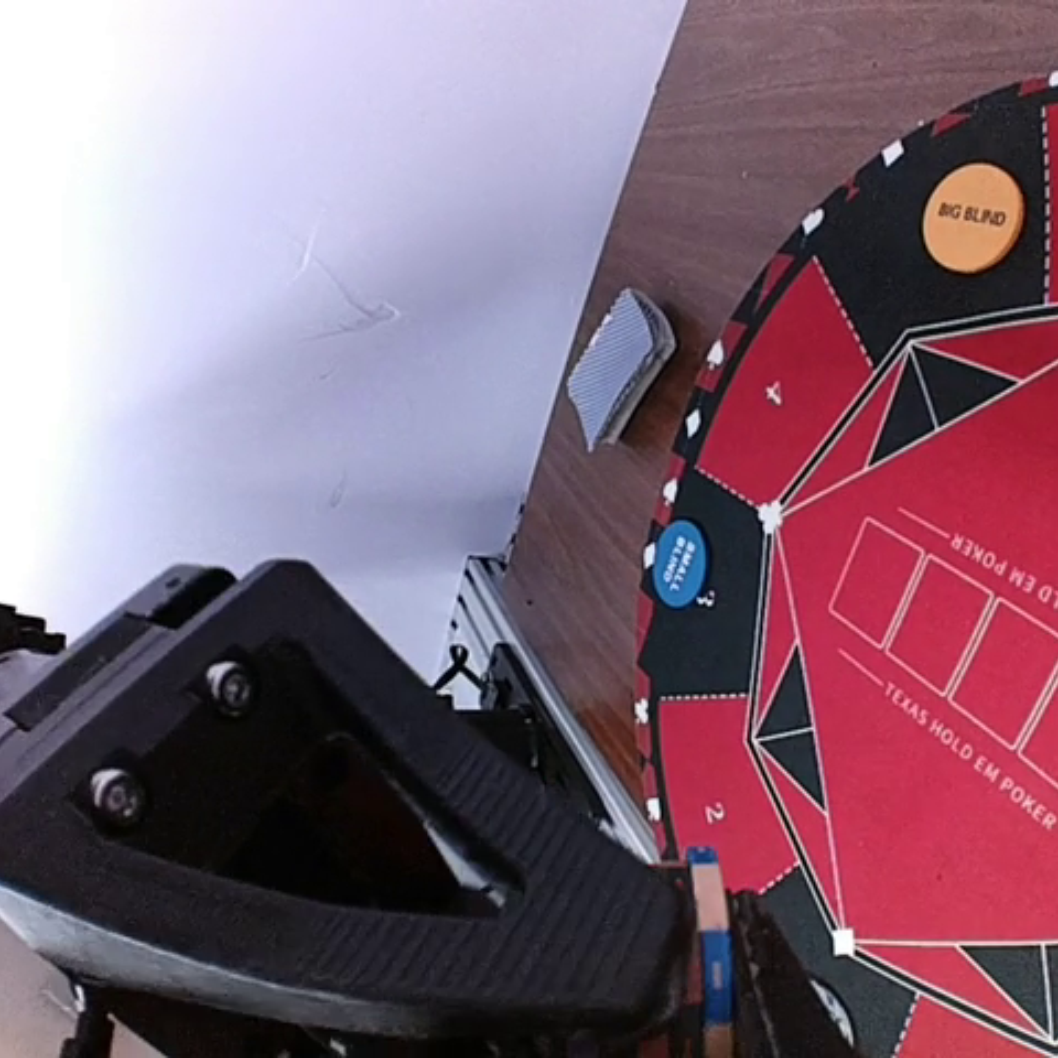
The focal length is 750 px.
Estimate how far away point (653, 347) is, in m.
0.435
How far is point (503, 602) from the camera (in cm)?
63.3
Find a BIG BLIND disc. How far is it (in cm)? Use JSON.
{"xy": [973, 217], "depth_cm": 26.6}
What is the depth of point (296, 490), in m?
0.611
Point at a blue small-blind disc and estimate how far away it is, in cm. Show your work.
Pixel: (679, 563)
Endpoints: (675, 609), (685, 522)
Apparent span = √((685 − 675)² + (609 − 522)²) = 88 px
True span ≈ 4.9 cm
Distance = focal length × true span ÷ apparent span = 750 × 4.9 ÷ 88 = 41.8 cm
